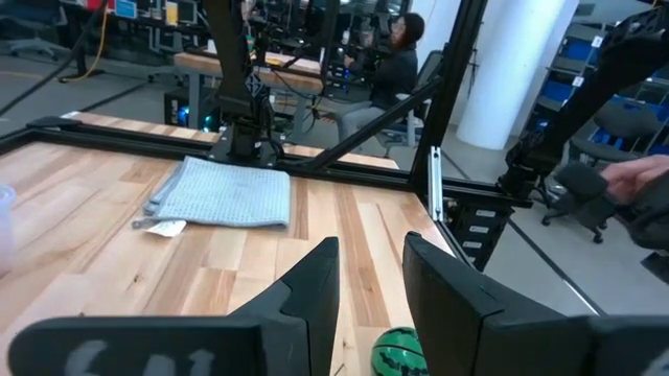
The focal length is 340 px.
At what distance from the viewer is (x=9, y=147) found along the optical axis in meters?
0.562

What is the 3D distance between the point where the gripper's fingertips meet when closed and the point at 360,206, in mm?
534

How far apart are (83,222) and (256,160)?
309 millimetres

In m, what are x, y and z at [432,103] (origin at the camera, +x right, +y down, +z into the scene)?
(0.189, -0.178, 0.677)

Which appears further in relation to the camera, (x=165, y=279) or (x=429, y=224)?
(x=429, y=224)

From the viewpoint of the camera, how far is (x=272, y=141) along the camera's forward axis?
69.7 centimetres

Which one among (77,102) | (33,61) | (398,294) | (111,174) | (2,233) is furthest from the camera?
(33,61)

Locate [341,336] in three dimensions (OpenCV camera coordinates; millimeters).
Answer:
(3, 154, 360)

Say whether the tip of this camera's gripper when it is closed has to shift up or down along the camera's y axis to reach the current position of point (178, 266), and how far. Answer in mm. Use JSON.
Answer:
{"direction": "down", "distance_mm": 70}

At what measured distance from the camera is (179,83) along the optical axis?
452.3 cm

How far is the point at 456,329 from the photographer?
6.8 cm

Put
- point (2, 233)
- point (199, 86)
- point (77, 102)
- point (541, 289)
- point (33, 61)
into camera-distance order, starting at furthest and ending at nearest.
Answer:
point (33, 61) > point (77, 102) > point (541, 289) > point (199, 86) > point (2, 233)

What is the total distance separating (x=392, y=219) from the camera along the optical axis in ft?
2.035

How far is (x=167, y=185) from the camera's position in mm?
548

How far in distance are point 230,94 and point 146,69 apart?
467.4cm

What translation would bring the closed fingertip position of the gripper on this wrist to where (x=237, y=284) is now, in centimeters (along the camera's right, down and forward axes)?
(-12.8, 8.9, 28.8)

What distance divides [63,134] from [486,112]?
5051 mm

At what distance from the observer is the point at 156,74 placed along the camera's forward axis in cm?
440.6

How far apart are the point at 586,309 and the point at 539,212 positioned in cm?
141.3

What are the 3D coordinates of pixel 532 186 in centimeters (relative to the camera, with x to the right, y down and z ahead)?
(44.9, -1.4, 77.6)

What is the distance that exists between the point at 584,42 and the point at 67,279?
5.910 m

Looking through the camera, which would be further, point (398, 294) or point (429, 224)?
point (429, 224)

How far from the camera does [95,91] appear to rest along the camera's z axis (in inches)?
143.46

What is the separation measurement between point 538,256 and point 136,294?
2.742 meters

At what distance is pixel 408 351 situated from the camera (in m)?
0.289

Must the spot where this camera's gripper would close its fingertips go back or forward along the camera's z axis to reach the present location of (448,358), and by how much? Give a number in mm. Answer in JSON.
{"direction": "back", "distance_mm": 37}

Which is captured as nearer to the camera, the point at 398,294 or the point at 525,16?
the point at 398,294
